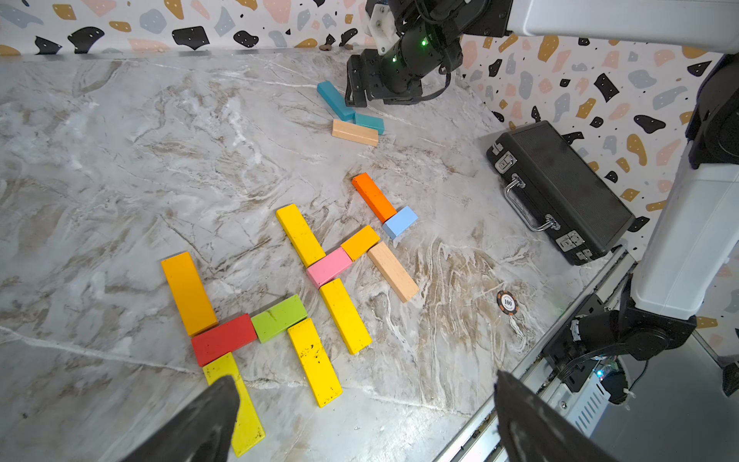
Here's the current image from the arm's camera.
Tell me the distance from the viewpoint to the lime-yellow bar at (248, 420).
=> 0.262 meters
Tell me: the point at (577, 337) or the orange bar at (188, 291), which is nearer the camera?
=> the orange bar at (188, 291)
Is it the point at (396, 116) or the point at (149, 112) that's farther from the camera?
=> the point at (396, 116)
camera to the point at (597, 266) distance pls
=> 0.562 meters
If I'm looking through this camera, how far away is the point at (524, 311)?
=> 0.446 meters
